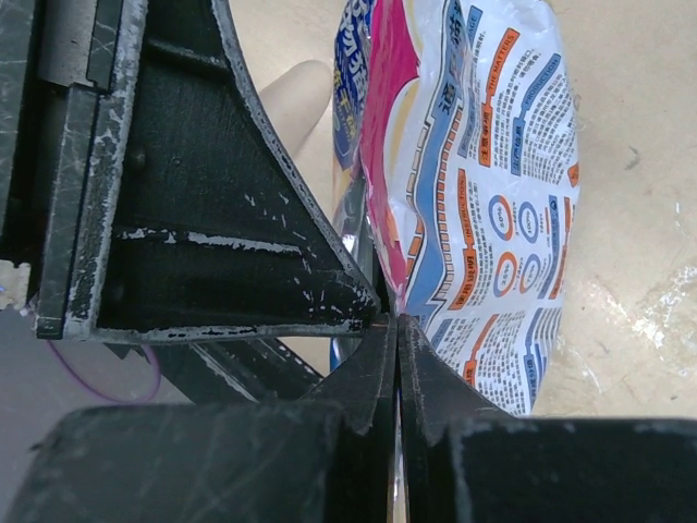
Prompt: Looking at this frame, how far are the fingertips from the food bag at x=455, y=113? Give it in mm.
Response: 105 millimetres

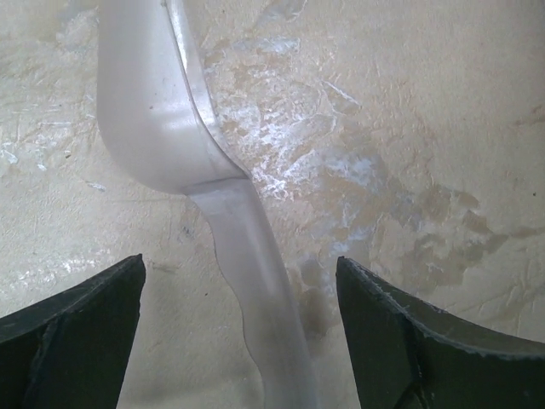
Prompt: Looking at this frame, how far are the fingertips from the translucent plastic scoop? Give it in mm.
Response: 77 millimetres

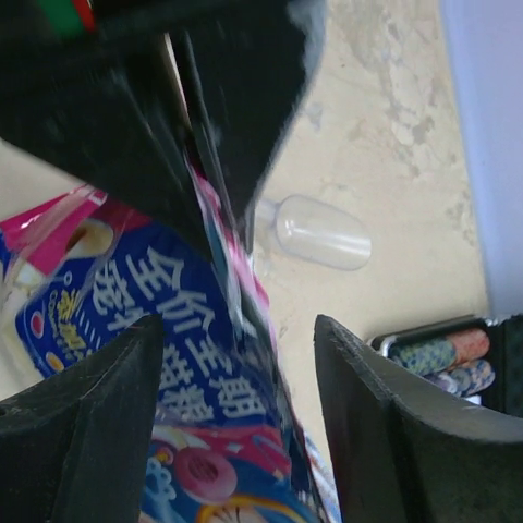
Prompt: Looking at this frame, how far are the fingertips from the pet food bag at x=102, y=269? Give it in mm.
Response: 70 millimetres

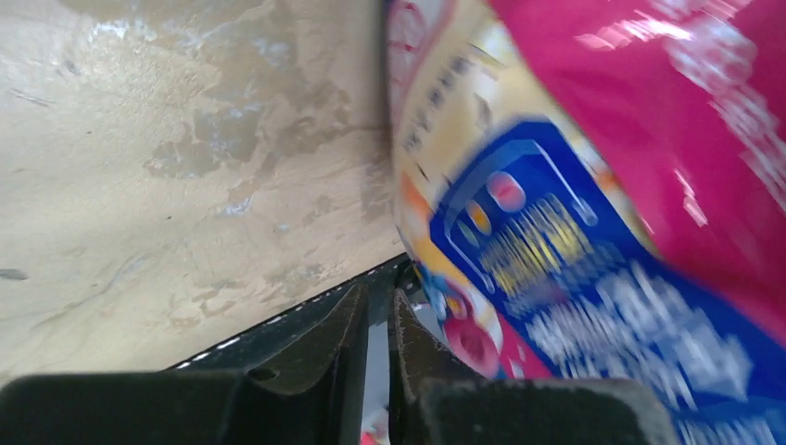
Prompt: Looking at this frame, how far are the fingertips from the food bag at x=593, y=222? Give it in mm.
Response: 80 millimetres

